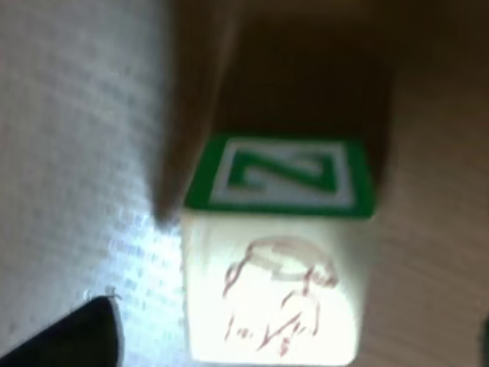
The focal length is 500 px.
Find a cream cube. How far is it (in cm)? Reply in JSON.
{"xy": [279, 202], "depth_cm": 7.7}
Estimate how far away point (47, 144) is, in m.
0.102
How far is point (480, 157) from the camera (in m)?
0.104
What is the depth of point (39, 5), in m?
0.090
